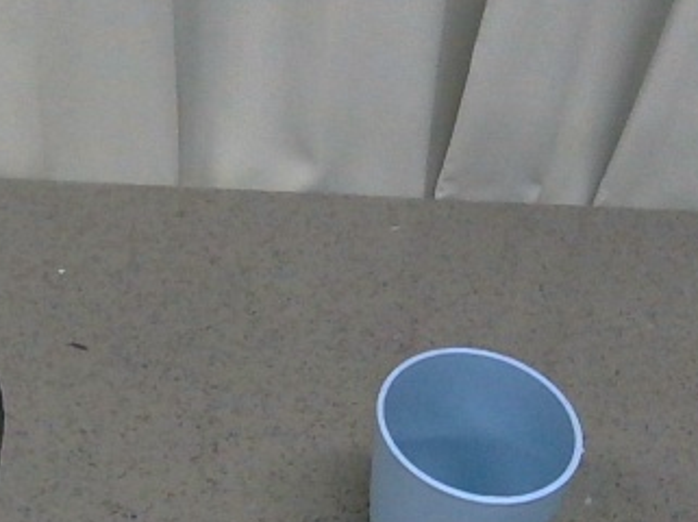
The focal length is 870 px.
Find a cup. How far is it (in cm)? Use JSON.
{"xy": [479, 442], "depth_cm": 38.2}
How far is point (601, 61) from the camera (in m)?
0.62
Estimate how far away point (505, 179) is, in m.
0.66
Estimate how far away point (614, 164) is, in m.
0.65
